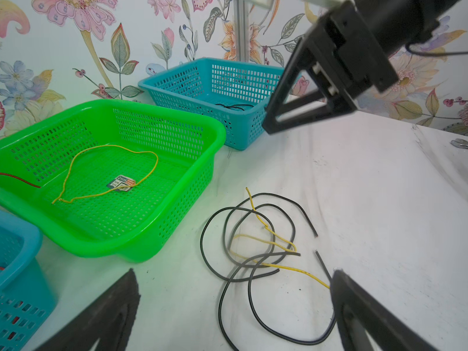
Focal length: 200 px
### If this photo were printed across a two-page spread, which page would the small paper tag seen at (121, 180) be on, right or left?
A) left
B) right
A

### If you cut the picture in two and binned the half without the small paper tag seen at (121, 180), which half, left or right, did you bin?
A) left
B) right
B

